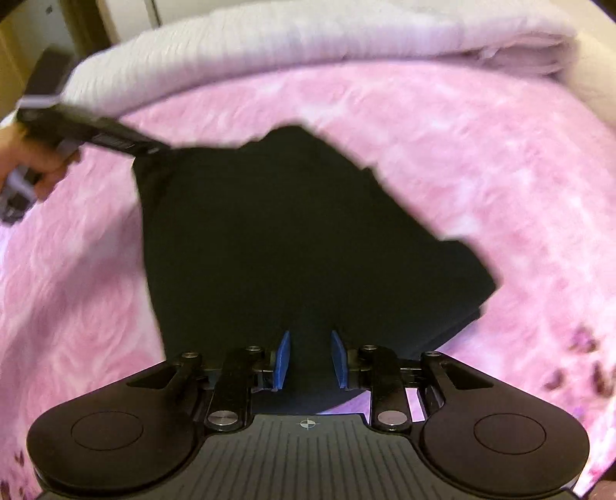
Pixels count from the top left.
Could you check if the spot at (173, 37) is closer to the camera than 20 cm?
Answer:
Nope.
The spot at (200, 177) — depth?
Answer:
It's 26.0 cm away.
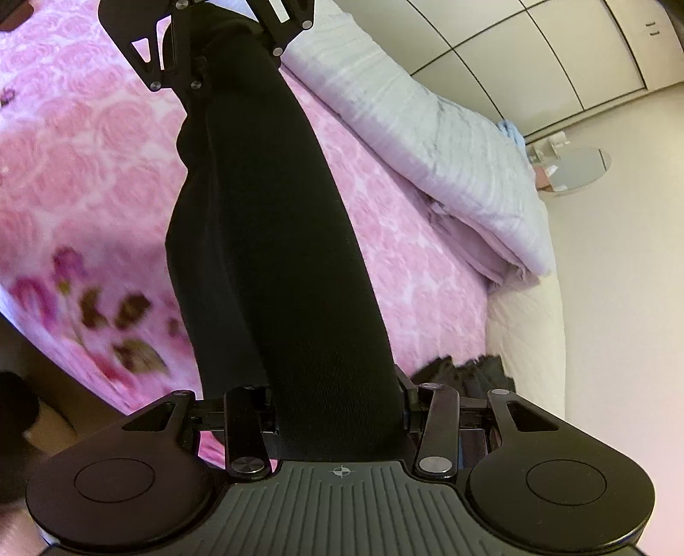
Could you check if the spot at (413, 211) is closer to the camera than 45 cm?
Answer:
Nope.
The spot at (383, 149) — depth?
Answer:
It's 84.4 cm away.
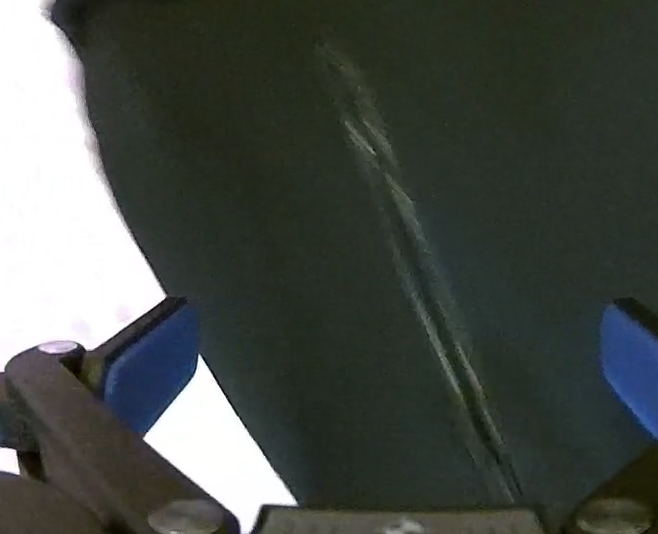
Could you check if the spot at (622, 268) is closer to the camera than 40 cm?
Answer:
Yep.
The spot at (581, 279) — depth?
Answer:
It's 21.7 cm away.
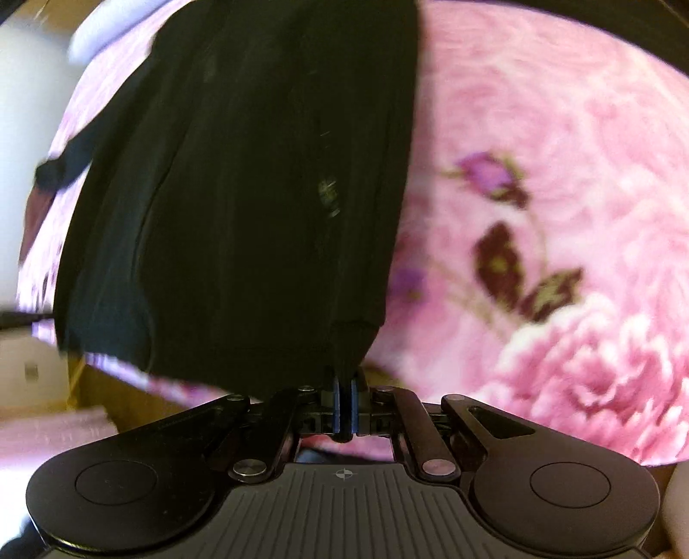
Could you check if the spot at (448, 152) is closer to the camera than 29 cm?
Answer:
Yep.
The spot at (471, 359) — depth?
Answer:
It's 16.1 cm away.
